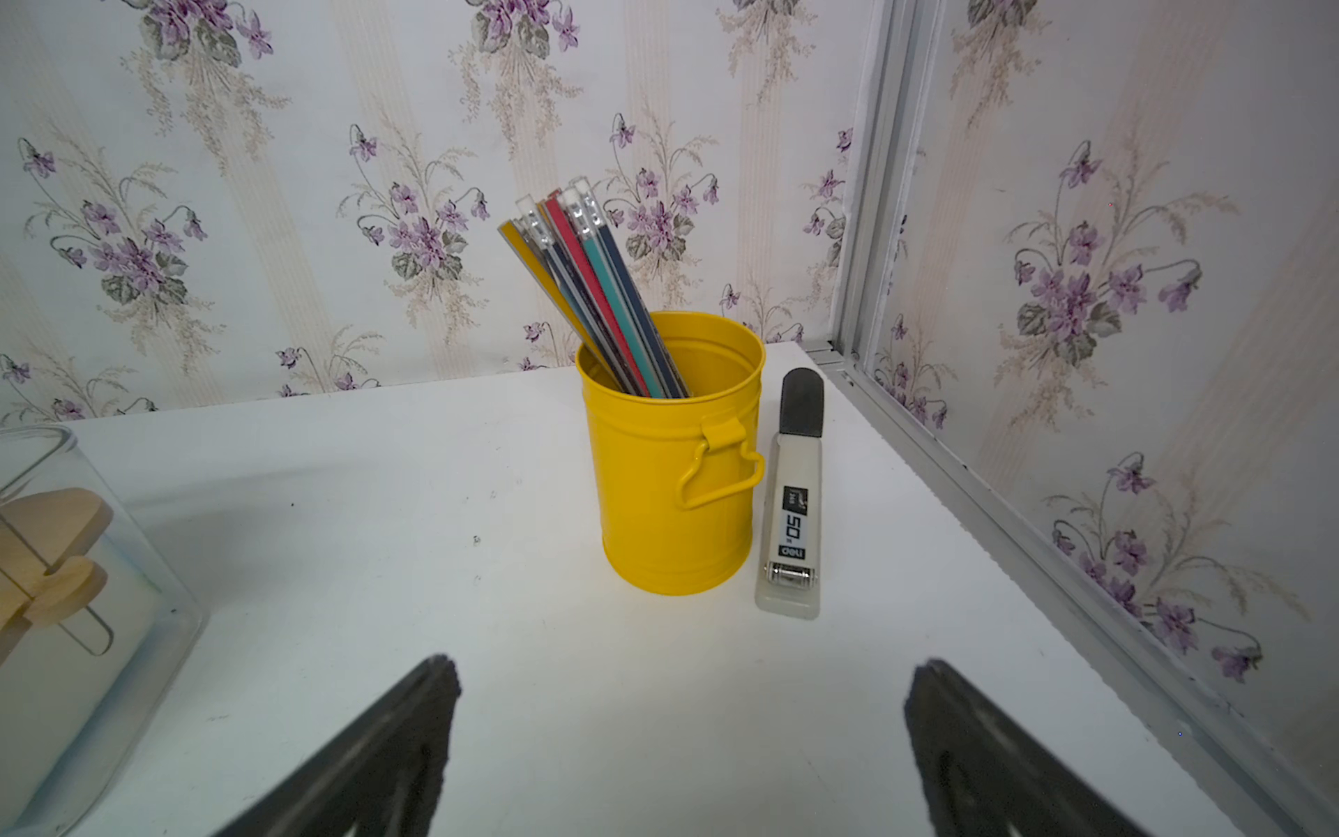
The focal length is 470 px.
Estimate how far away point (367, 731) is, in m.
0.08
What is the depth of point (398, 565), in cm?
27.7
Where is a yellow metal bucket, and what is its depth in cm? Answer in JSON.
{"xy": [676, 448], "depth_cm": 21.0}
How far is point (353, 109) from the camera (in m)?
0.40
